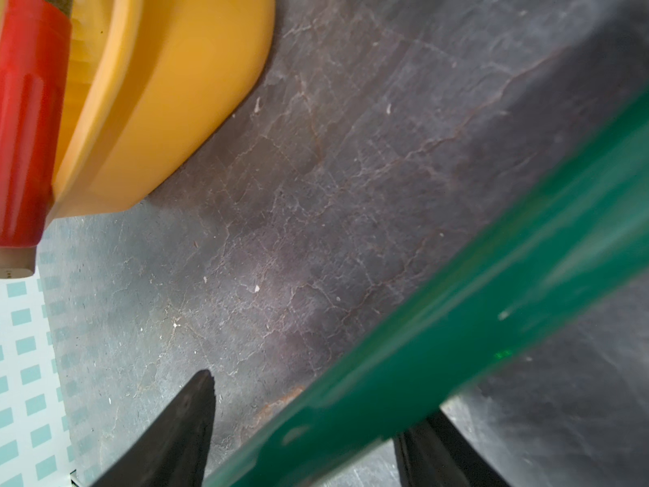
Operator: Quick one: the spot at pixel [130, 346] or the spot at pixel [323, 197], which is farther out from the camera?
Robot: The spot at pixel [130, 346] is more distant.
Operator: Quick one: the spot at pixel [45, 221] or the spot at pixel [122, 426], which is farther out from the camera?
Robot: The spot at pixel [122, 426] is more distant.
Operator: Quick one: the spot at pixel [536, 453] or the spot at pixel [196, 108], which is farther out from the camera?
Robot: The spot at pixel [196, 108] is more distant.
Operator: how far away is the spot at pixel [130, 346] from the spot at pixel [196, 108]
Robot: Around 10.8 in.
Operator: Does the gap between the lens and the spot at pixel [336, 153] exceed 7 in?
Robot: no
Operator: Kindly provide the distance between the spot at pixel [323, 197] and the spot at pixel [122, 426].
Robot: Approximately 15.3 in.
